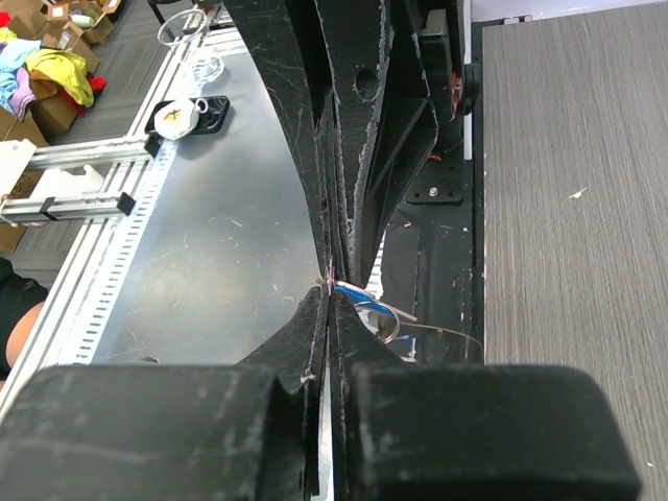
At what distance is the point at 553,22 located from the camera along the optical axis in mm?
592

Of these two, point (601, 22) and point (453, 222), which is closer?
point (453, 222)

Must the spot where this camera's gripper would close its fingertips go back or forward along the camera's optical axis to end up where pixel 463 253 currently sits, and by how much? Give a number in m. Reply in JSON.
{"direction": "forward", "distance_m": 0.307}

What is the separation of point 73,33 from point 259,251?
2.843 metres

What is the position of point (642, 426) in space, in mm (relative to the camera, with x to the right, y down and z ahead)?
(259, 149, 341)

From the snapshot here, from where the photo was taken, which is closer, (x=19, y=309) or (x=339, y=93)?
(x=339, y=93)

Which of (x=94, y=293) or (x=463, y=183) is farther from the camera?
(x=94, y=293)

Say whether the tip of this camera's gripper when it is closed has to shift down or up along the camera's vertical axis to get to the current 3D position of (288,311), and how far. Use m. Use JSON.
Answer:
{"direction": "down", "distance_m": 0.054}

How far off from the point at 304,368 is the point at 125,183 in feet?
2.274

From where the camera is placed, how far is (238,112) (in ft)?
2.218

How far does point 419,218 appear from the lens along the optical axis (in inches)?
19.29

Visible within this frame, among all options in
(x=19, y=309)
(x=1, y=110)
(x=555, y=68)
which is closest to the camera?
(x=555, y=68)

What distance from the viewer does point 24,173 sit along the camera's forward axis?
75.6cm

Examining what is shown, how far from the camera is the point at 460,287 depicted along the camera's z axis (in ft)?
1.441

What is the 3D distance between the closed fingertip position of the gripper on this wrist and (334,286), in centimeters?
0.9

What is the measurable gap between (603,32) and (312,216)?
24.52 inches

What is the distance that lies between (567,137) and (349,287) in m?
0.463

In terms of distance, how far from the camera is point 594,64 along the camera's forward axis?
537 millimetres

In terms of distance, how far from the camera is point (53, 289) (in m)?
0.597

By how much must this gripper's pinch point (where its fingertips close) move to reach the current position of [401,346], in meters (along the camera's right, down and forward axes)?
(0.071, 0.082, 0.276)

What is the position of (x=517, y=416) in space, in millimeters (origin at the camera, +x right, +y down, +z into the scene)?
(14, 13, 32)

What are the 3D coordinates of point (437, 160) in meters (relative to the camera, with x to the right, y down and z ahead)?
(0.129, -0.113, 0.515)

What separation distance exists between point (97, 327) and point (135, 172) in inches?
10.50

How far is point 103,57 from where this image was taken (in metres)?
2.626

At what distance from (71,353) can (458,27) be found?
59.1cm

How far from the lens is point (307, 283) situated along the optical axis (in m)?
0.489

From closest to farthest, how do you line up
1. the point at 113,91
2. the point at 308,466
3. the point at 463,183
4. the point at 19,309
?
the point at 308,466 < the point at 463,183 < the point at 19,309 < the point at 113,91
